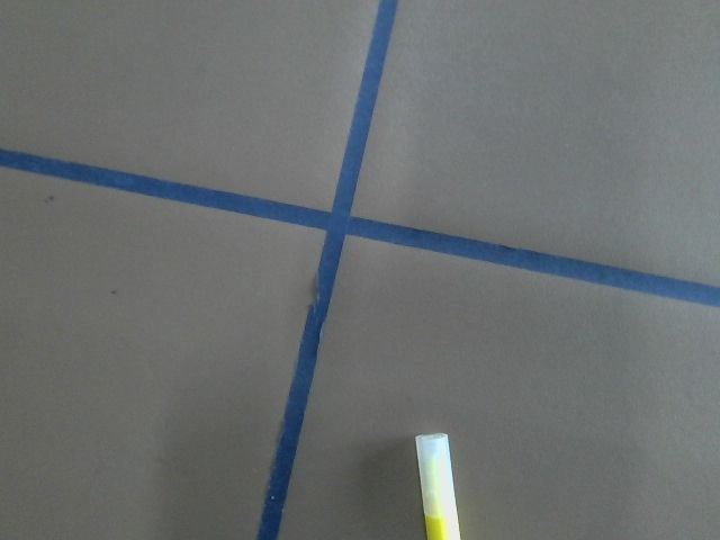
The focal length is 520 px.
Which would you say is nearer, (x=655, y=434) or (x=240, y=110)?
(x=655, y=434)

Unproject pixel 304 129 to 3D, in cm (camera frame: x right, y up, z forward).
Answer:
(-3.1, 7.5, 28.2)

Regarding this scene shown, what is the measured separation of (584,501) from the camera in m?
0.253

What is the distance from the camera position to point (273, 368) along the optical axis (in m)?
0.268

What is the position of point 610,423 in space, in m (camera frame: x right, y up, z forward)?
(0.123, -0.077, 0.256)

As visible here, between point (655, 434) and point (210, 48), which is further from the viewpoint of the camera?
point (210, 48)

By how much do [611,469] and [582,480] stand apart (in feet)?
0.050

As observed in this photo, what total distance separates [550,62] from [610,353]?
15.6cm

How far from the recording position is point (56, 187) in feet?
0.939

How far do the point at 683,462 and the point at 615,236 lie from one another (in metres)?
0.115

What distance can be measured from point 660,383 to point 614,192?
0.098 metres

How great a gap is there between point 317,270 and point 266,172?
61 mm

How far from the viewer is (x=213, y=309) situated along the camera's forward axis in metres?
0.274

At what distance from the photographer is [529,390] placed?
0.260 metres

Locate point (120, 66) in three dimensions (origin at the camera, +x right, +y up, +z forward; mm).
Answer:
(-136, 114, 293)

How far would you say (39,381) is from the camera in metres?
0.274

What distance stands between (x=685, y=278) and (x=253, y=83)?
249 mm

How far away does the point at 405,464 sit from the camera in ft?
0.851

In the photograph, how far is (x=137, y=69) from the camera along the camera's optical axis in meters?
0.292

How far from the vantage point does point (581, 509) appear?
25.2 cm
